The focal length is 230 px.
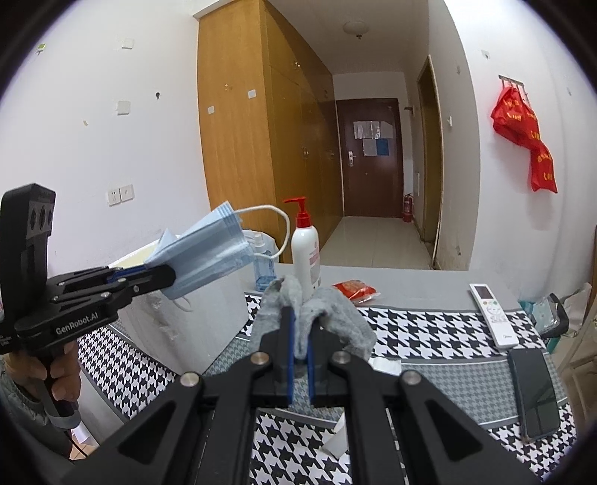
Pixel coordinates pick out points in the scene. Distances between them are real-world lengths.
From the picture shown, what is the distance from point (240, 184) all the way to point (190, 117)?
672mm

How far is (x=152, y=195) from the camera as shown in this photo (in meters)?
1.17

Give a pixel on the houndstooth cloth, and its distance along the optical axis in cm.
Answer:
(429, 328), 32.2 cm

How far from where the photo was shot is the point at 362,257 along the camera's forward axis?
2350mm

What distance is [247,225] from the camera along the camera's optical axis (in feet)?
5.42

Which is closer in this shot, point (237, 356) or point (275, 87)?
point (237, 356)

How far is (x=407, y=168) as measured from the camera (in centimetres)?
322.4

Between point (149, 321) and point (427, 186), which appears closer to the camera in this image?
point (149, 321)

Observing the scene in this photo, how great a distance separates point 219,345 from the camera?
322 millimetres

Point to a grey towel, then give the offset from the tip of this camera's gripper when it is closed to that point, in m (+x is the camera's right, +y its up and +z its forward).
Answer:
(336, 316), offset (0.019, 0.003, -0.011)

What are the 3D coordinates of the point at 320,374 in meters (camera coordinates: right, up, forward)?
(0.008, -0.044, 0.075)

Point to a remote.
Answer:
[492,313]

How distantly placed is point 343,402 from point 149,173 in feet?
4.93

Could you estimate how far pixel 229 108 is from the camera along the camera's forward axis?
1.31 m

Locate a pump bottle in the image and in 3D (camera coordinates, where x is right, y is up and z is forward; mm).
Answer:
(306,254), at (13, -1, 397)

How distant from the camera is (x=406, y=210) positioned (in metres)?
3.31

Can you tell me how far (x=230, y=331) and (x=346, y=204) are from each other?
12.225ft

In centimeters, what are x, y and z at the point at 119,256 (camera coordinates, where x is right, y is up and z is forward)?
(-99.5, -1.7, 98.7)

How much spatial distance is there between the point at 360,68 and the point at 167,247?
404.7 centimetres

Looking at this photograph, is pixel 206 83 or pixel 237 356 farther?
pixel 206 83

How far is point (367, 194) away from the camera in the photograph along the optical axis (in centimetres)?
363.2
